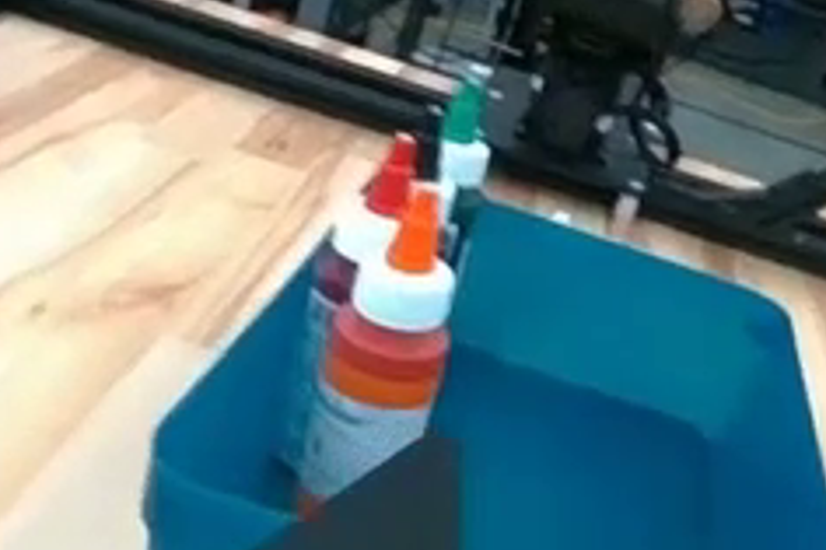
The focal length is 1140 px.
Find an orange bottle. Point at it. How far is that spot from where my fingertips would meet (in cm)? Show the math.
Where the fingertips would meet: at (675, 492), depth ~ 11.0 cm
Orange bottle: at (390, 334), depth ~ 32.6 cm
Ahead = object depth - fingertip depth = 32.6 - 11.0 = 21.6 cm
Right of the fingertips ~ -6.2 cm
Down from the fingertips ~ -0.7 cm
Straight-line distance = sqrt(ahead**2 + right**2 + down**2) = sqrt(21.6**2 + (-6.2)**2 + (-0.7)**2) = 22.5 cm
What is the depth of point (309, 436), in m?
0.355
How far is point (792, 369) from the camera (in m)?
0.438
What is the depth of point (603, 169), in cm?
74.8
